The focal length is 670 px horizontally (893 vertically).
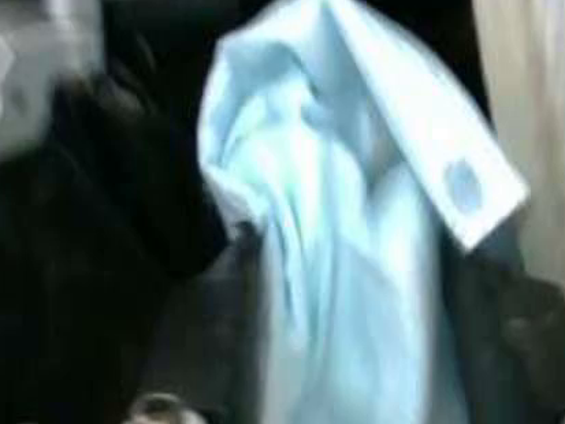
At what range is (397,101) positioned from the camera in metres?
0.13

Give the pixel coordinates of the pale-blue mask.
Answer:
(356, 337)

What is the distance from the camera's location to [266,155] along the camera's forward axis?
0.435 feet

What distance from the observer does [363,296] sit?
0.408 ft

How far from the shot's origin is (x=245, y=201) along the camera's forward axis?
129mm

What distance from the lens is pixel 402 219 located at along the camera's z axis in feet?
0.41

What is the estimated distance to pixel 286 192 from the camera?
5.13 inches

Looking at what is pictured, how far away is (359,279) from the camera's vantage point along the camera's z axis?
12.5 cm

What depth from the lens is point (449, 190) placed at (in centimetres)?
12.3
